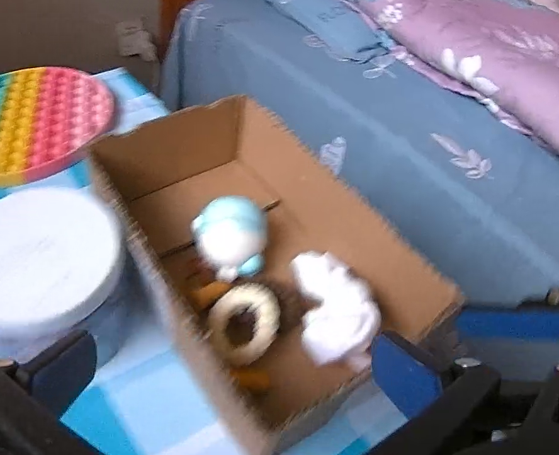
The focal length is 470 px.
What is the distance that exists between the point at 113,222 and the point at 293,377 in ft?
0.46

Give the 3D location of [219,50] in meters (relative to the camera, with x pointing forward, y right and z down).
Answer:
(0.951, -0.124, -0.379)

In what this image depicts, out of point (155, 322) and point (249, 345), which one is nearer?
point (249, 345)

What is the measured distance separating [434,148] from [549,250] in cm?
23.9

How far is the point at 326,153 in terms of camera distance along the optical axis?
80.7cm

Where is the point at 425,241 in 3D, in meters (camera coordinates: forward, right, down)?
(0.695, 0.224, 0.021)

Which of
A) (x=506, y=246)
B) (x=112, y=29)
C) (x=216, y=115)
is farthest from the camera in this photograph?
(x=112, y=29)

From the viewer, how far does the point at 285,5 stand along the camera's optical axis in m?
0.96

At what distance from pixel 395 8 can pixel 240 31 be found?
317mm

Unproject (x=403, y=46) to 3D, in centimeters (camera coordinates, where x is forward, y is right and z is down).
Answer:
(88.7, 25.9, -36.6)

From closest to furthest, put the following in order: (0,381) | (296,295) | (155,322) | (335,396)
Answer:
(0,381) → (335,396) → (155,322) → (296,295)

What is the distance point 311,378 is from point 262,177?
0.569 feet

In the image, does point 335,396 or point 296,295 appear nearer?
point 335,396

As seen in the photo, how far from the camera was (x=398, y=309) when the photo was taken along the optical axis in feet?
0.96

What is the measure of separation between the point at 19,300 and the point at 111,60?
3.806ft

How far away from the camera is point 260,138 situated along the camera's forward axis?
0.36 m

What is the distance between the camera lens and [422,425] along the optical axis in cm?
7.5

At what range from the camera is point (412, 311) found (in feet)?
0.93

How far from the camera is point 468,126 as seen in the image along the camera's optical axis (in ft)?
2.49

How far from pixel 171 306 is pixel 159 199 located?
138 mm

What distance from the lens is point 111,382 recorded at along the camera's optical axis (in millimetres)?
257

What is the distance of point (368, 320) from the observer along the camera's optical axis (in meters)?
0.26

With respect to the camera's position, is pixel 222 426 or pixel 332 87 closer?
pixel 222 426
